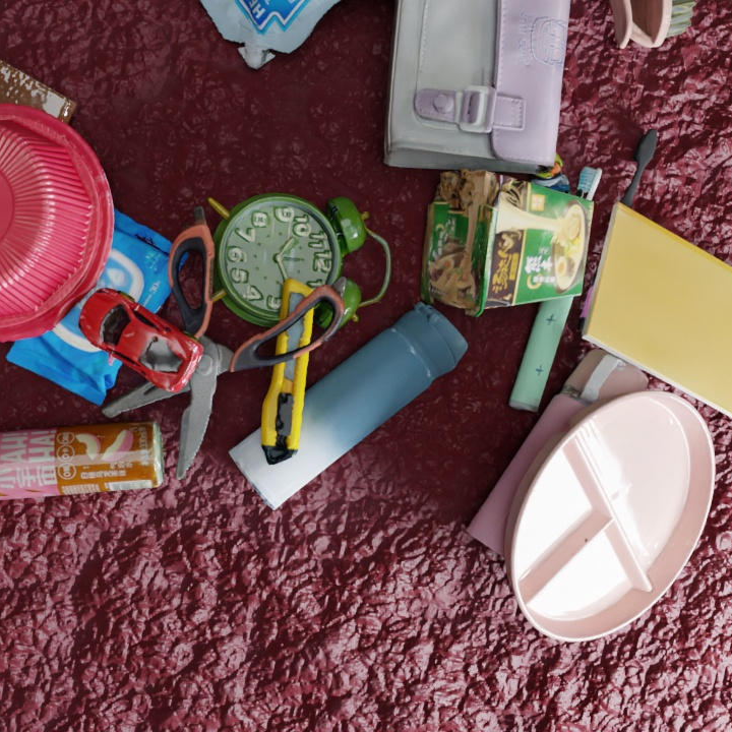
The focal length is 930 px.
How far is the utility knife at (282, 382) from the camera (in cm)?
75.4
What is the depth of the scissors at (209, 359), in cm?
74.7
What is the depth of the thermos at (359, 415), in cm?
79.6
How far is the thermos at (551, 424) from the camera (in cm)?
80.2
